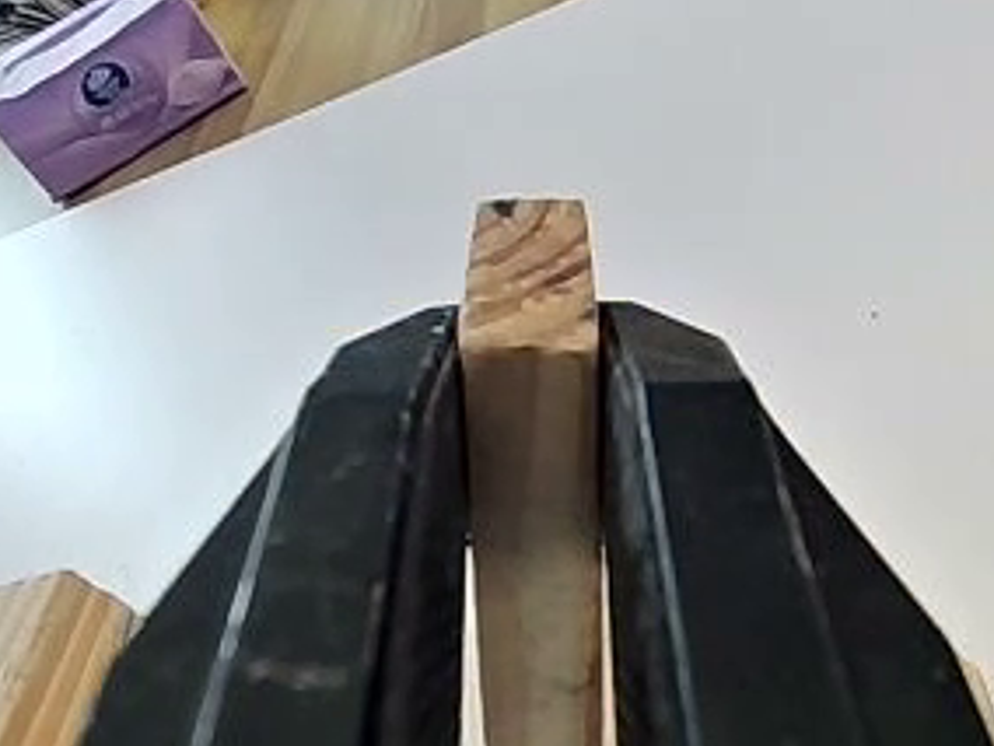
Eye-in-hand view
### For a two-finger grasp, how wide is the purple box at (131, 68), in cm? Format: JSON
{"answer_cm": 12.2}

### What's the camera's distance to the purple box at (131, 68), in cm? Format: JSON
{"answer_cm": 56.5}

